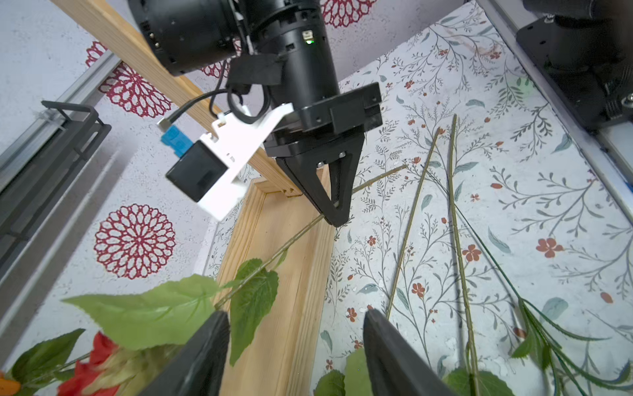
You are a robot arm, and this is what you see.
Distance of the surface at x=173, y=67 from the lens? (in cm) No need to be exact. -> Close to 15 centimeters.
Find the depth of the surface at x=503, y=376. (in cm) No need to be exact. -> The camera is 21 centimeters from the surface at x=503, y=376.
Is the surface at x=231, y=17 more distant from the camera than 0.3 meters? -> No.
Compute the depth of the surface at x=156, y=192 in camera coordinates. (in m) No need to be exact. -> I'd say 0.60 meters.
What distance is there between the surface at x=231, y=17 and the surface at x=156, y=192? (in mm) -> The distance is about 578 millimeters.
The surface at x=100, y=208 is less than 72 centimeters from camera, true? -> Yes.
